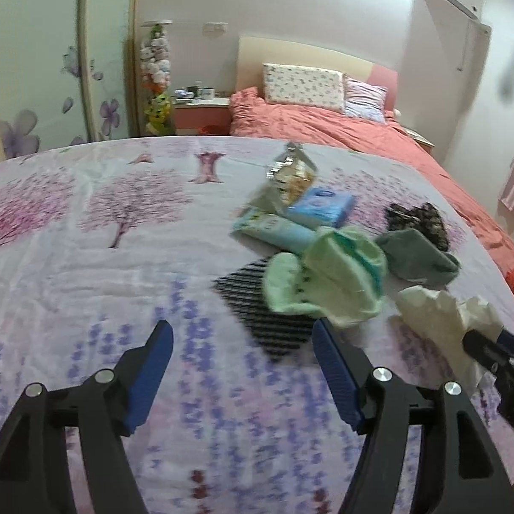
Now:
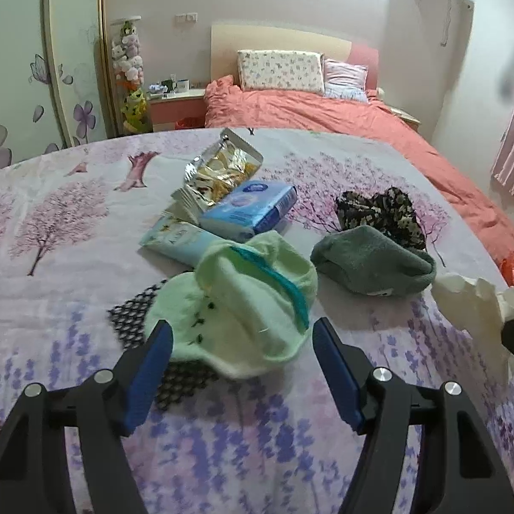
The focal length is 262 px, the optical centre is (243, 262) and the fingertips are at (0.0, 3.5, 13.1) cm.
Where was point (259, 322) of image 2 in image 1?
[358, 285]
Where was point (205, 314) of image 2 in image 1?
[303, 285]
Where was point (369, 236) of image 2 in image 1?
[415, 236]
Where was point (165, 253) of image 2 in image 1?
[259, 237]
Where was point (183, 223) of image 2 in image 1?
[272, 215]
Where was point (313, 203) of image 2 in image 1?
[362, 211]
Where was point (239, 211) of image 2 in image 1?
[319, 210]
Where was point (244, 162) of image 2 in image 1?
[306, 172]
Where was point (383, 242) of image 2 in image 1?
[424, 242]
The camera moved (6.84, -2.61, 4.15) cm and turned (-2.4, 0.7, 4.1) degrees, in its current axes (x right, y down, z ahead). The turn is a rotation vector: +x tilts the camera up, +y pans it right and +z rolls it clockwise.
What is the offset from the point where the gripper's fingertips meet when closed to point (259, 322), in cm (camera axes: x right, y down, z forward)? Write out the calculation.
Same point in image 1: (358, 285)
Lens distortion: too large to triangulate
Depth by eye ~ 12.3 cm
Right of the camera = (x - centre x) * depth / focal length = (259 - 243) * 12.3 / 262 = 0.8 cm
Down from the camera = (y - centre y) * depth / focal length = (322 - 262) * 12.3 / 262 = 2.8 cm
Offset = (right, down, depth) - fingertips = (0.8, 2.8, 12.3) - (0.0, 3.5, 13.1) = (0.8, -0.7, -0.8) cm
Would the fingertips close on that exact spot? yes
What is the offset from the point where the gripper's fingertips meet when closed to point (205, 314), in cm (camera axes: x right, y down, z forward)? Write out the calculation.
Same point in image 1: (303, 285)
Lens distortion: small
Without the rotation = (303, 285) rotated by (2.4, -0.7, -4.1) degrees = (301, 270)
Parallax in x = 301 - 205 = 96 px
Pixels from centre = 301 - 243 = 58 px
Depth = (focal length * move right - pixels from centre * move ahead) / parallax = (262 * 6.84 - 58 * 4.15) / 96 = (1792.08 - 240.7) / 96 = 1551.38 / 96 = 16.2 cm
Right of the camera = (x - centre x) * depth / focal length = (205 - 243) * 16.2 / 262 = -2.3 cm
Down from the camera = (y - centre y) * depth / focal length = (314 - 262) * 16.2 / 262 = 3.2 cm
Offset = (right, down, depth) - fingertips = (-2.3, 3.2, 16.2) - (0.0, 3.5, 13.1) = (-2.3, -0.3, 3.1) cm
Would the fingertips close on that exact spot? no
